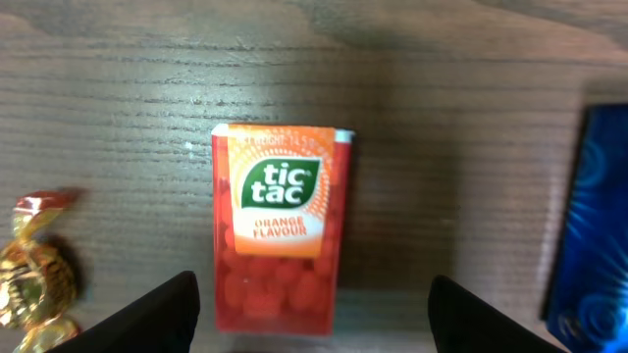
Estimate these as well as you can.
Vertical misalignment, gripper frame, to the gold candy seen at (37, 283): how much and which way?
Up: 4 mm.

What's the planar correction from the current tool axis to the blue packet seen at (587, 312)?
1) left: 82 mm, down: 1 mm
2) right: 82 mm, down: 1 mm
2

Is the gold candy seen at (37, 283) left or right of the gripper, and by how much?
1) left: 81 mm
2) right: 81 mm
1

